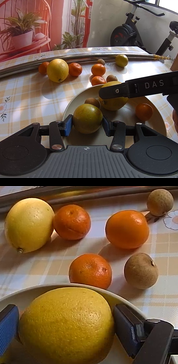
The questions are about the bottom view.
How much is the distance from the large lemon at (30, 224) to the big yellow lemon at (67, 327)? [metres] 0.155 metres.
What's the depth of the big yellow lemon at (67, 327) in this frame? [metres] 0.112 metres.
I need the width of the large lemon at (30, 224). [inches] 2.0 inches.
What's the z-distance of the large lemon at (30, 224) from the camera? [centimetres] 24.8 centimetres.
